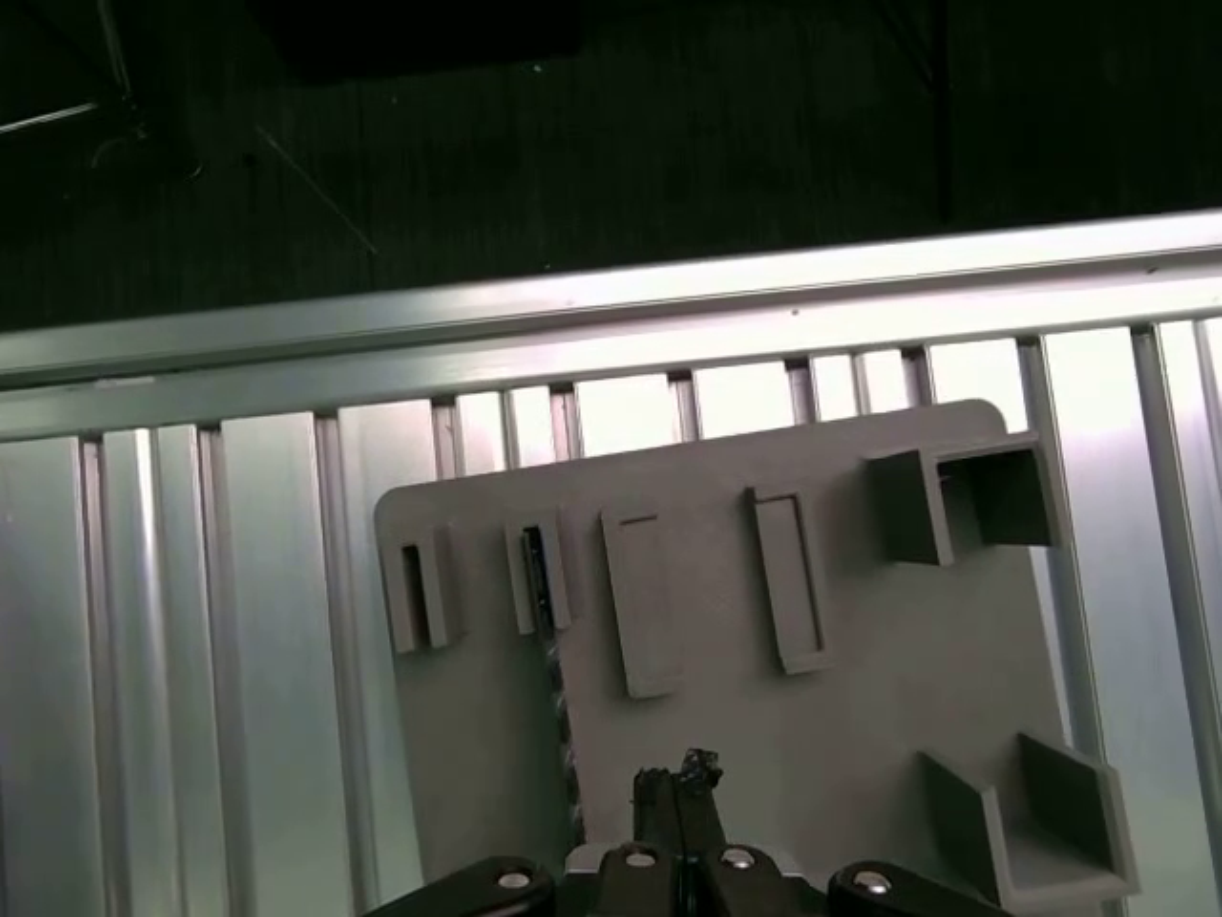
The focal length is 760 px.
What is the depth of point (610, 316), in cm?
25.3
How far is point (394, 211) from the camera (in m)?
1.046
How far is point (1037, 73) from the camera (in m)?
1.065
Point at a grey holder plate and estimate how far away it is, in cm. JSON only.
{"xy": [804, 602], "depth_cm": 23.2}
